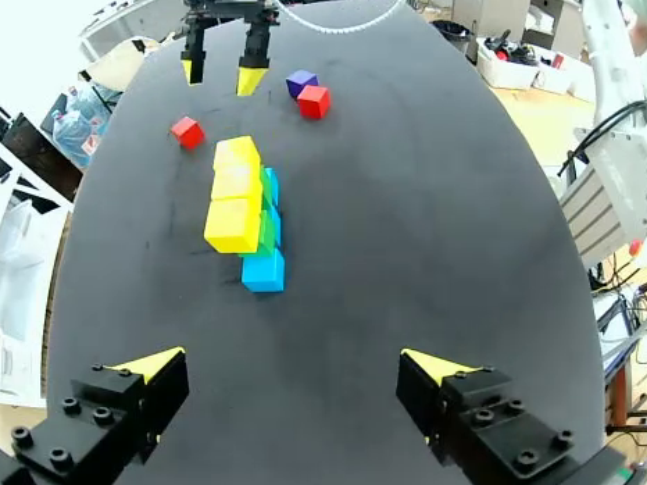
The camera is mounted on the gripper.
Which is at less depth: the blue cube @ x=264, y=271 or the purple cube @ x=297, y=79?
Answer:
the blue cube
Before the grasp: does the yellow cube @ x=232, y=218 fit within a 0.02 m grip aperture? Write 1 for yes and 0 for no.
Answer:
0
